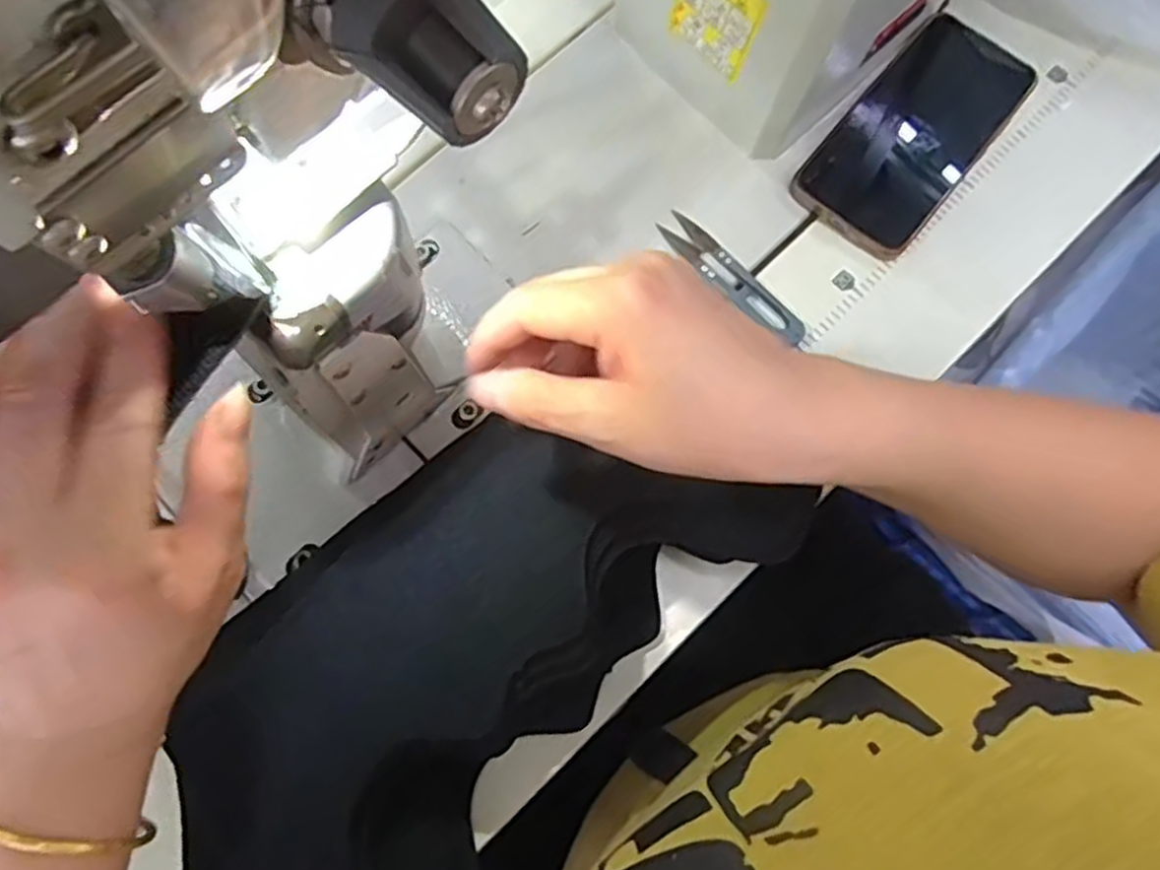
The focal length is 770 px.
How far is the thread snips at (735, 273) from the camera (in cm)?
43.8
